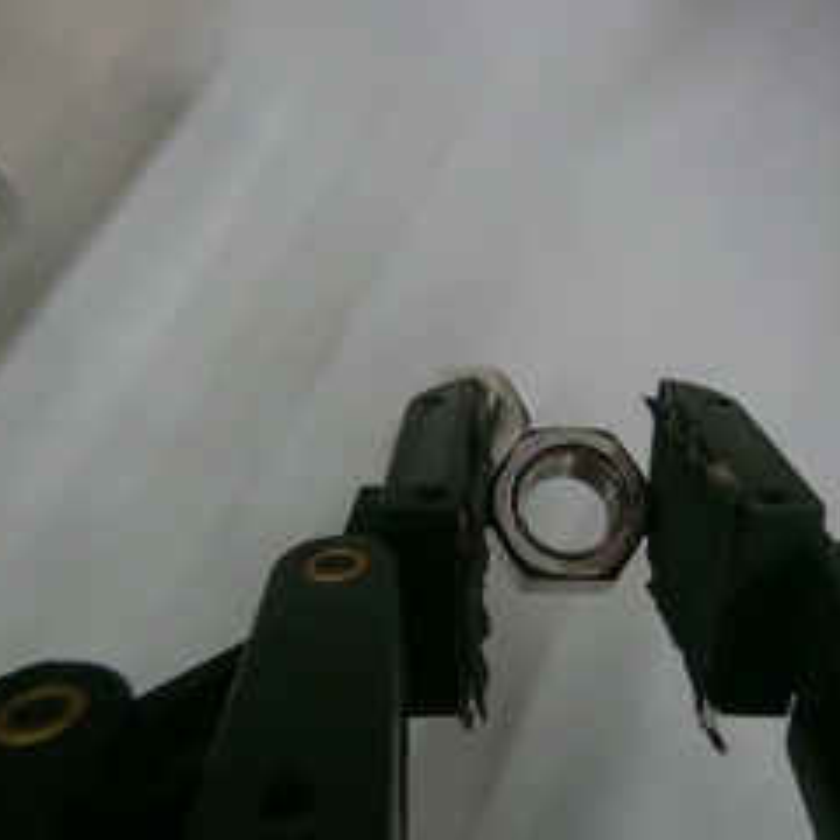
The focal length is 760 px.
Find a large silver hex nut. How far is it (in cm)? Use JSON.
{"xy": [582, 456], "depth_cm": 9.0}
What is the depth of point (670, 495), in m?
0.091
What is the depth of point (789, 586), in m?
0.073
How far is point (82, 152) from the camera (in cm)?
18.2
